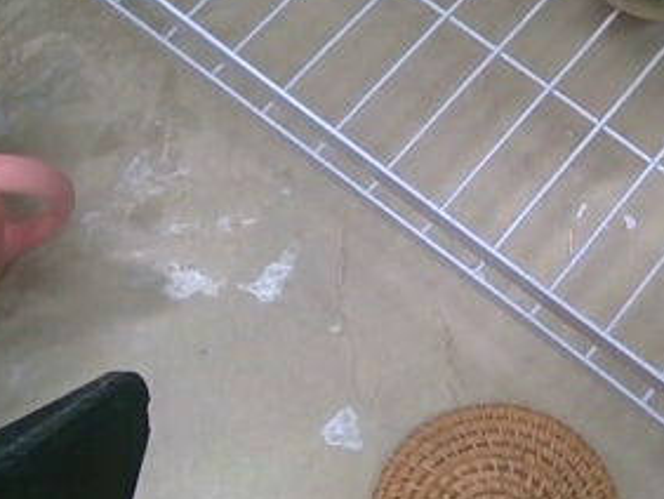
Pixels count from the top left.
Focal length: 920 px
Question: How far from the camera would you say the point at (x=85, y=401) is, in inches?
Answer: 5.3

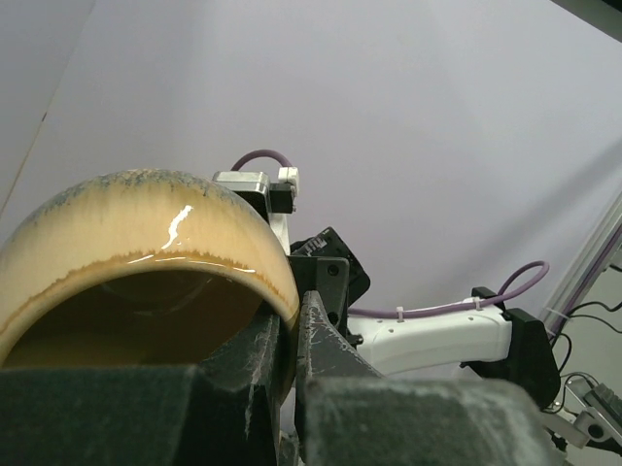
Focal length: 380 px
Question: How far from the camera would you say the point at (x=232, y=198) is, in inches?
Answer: 4.7

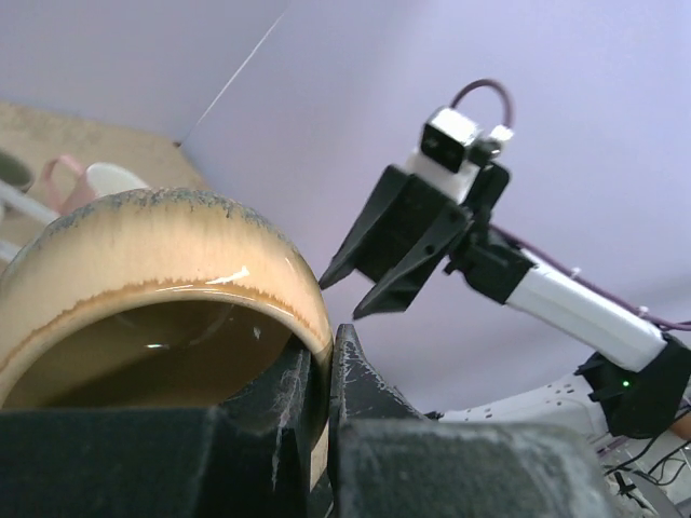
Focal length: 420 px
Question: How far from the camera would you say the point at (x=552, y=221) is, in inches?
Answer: 29.6

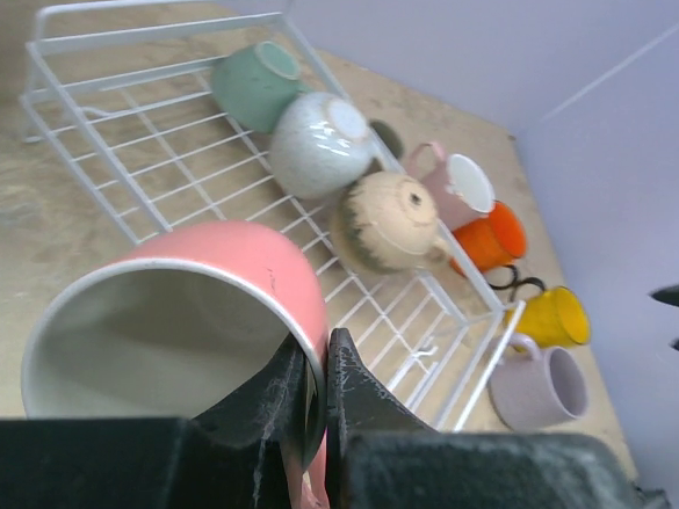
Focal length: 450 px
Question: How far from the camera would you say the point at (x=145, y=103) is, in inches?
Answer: 18.0

